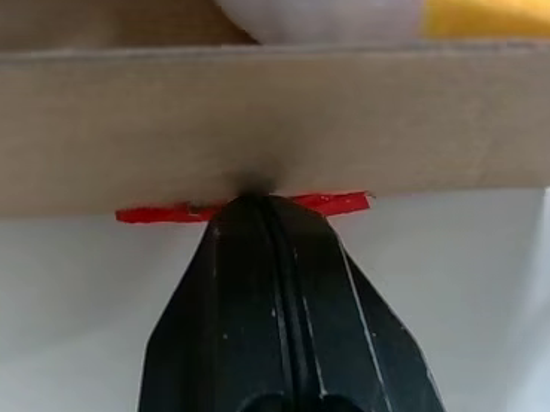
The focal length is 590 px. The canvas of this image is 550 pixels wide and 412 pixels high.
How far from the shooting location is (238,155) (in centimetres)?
7.7

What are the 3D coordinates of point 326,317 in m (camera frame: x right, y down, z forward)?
(0.005, 0.012, 0.066)

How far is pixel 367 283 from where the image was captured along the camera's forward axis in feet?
0.235

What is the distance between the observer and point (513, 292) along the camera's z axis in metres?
0.126

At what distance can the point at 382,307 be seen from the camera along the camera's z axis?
2.74 inches

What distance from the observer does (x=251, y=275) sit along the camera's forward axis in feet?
0.228

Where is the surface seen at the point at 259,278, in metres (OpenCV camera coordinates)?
(-0.002, 0.008, 0.069)

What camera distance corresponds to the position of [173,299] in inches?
2.76

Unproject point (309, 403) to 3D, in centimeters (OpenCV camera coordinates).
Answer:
(0.3, 2.0, 6.0)

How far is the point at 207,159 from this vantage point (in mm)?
77

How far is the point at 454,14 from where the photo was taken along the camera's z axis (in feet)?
0.263

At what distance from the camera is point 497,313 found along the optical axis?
0.124m
